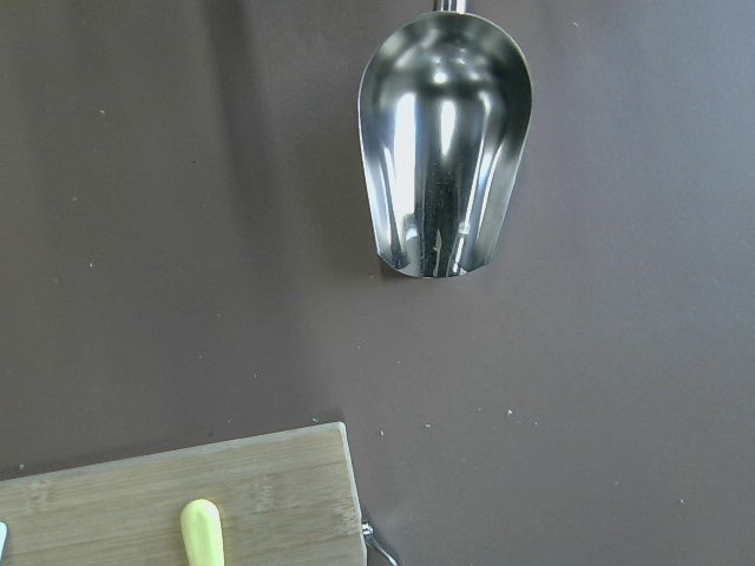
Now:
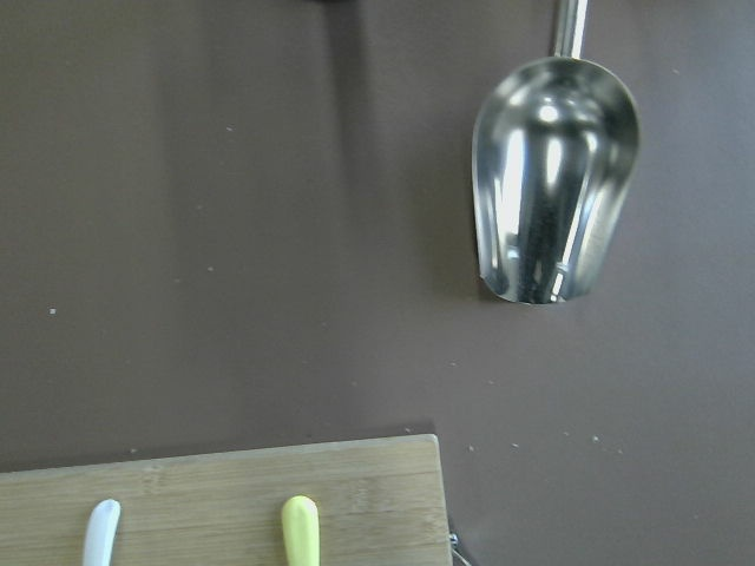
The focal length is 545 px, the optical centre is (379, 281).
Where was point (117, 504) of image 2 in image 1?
[3, 525]
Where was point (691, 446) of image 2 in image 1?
[608, 414]
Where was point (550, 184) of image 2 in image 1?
[445, 149]
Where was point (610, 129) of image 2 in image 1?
[503, 86]
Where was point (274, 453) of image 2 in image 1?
[170, 456]
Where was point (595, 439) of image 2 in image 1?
[509, 412]
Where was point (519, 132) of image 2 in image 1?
[409, 96]
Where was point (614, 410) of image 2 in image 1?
[527, 383]
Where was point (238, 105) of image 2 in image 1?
[108, 81]
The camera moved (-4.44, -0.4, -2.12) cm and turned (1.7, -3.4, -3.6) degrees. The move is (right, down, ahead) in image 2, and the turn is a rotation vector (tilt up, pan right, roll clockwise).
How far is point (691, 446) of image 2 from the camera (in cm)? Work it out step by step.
Same point in image 1: (608, 414)
Lens distortion: small
Without the rotation = (608, 414) rotated by (-1.7, 3.4, 3.6) degrees = (639, 451)
Shift in x = 639 - 691 = -52 px
Pixels from centre = 639 - 379 = 260 px
Depth = (focal length · move right - pixels from centre · move ahead) / shift = (545 · (-4.44) - 260 · (-2.12)) / (-52) = (-2419.8 - (-551.2)) / (-52) = -1868.6 / (-52) = 35.9 cm
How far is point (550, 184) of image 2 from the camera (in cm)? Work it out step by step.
Same point in image 1: (445, 149)
Lens distortion: small
Without the rotation = (445, 149) rotated by (-1.7, 3.4, 3.6) degrees = (485, 170)
Shift in x = 485 - 550 = -65 px
Pixels from centre = 485 - 379 = 106 px
Depth = (focal length · move right - pixels from centre · move ahead) / shift = (545 · (-4.44) - 106 · (-2.12)) / (-65) = (-2419.8 - (-224.72)) / (-65) = -2195.08 / (-65) = 33.8 cm
